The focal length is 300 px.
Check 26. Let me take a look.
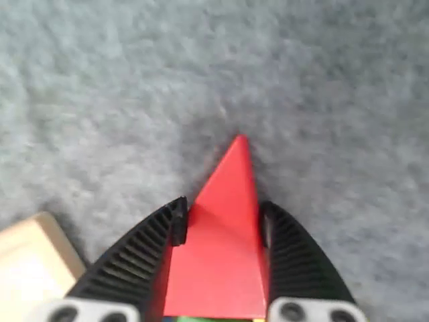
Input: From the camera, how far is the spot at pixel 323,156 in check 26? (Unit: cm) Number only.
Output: 11.1
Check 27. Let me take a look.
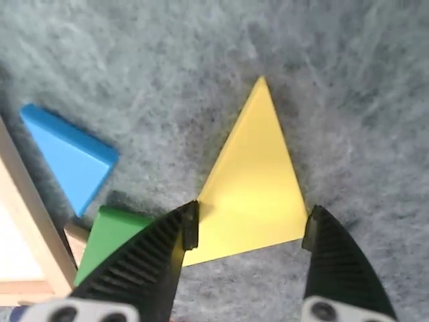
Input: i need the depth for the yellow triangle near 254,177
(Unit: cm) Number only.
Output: 11.4
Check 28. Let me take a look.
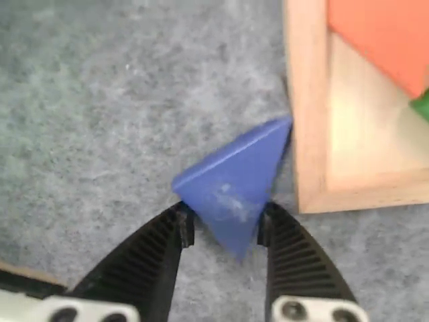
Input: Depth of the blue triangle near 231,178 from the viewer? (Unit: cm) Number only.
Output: 11.1
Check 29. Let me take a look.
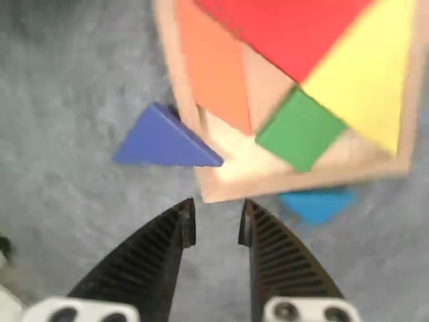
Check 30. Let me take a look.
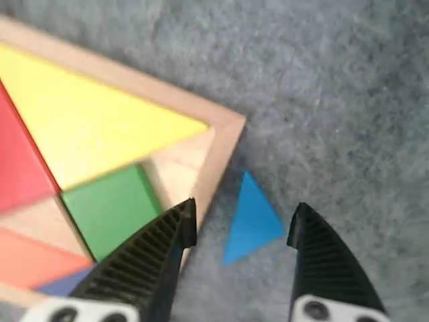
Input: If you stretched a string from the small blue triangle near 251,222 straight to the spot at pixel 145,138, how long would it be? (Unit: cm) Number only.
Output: 6.3
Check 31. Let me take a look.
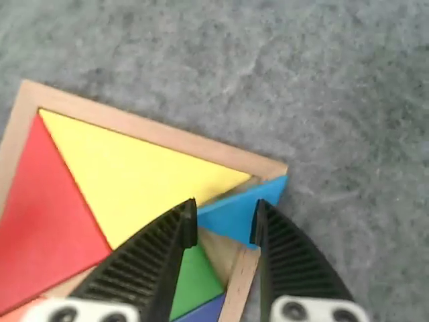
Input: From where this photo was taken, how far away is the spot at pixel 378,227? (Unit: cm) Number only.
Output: 14.5
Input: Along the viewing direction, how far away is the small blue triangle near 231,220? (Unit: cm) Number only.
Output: 13.4
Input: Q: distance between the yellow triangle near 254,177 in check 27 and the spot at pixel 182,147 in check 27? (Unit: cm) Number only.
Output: 2.9
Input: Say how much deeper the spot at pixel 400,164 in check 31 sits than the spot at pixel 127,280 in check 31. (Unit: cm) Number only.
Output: 6.0
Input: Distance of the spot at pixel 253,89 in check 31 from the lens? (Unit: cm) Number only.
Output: 14.2
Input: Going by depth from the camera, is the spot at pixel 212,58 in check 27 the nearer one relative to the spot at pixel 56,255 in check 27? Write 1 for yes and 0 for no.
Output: 1
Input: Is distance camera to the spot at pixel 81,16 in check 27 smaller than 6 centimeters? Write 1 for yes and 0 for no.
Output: 0
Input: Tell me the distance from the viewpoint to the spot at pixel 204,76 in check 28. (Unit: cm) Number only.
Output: 9.5
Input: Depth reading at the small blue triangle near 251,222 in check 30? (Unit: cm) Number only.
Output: 14.5
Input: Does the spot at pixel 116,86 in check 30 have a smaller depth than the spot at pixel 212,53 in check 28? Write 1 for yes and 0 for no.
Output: 0
